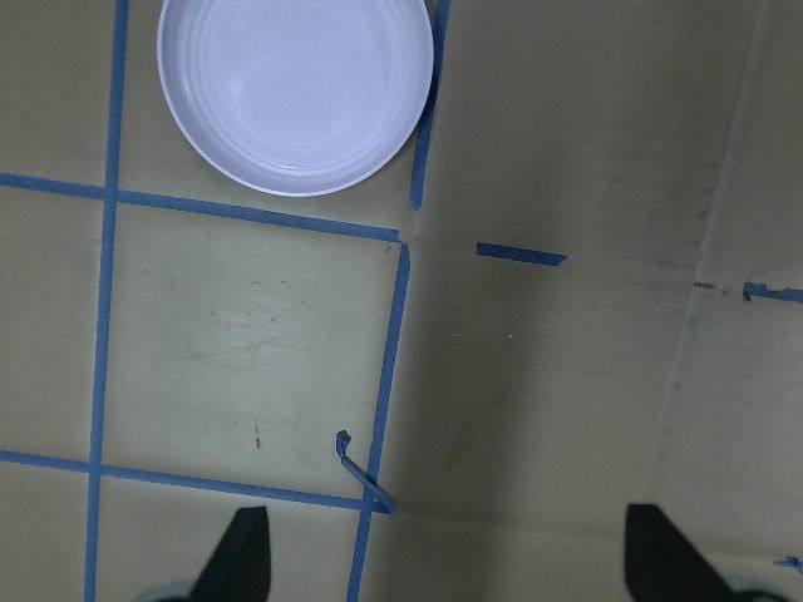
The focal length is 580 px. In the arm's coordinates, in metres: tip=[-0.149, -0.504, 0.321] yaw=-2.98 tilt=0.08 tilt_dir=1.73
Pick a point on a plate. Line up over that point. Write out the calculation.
Plate: at (296, 94)
Where the gripper would land: (420, 299)
Gap right in the image ~ -0.092 m
Gap up in the image ~ 0.162 m
Image right, in the arm's axes = (cos(yaw), sin(yaw)) = (cos(-2.98), sin(-2.98)) = (-0.987, -0.161)
Image up, in the arm's axes = (-sin(yaw), cos(yaw)) = (0.161, -0.987)
Move = gap right * image right + gap up * image up = -0.092 * (-0.987, -0.161) + 0.162 * (0.161, -0.987) = (0.117, -0.145) m
Goal = tip + move = (-0.149, -0.504) + (0.117, -0.145) = (-0.032, -0.649) m
Length of the move = sqrt(0.117**2 + (-0.145)**2) = 0.186 m
Already lined up (within 0.02 m)? 0.186 >= 0.02, so no
